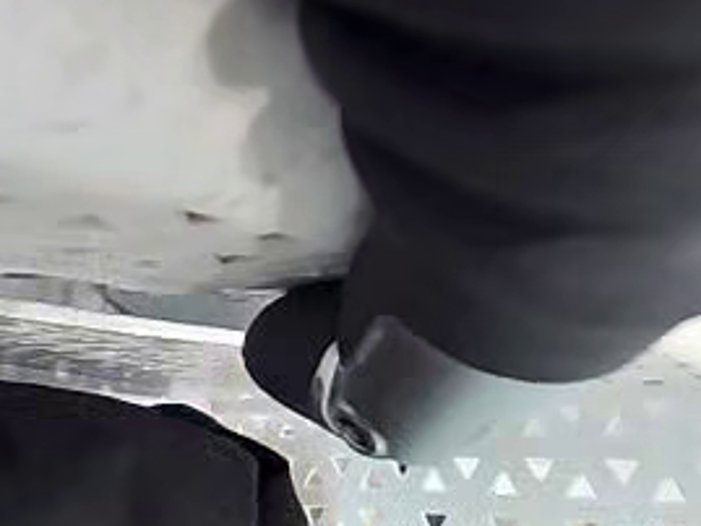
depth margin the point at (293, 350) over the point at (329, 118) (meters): 0.038
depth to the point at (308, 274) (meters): 0.098
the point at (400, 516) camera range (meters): 0.207
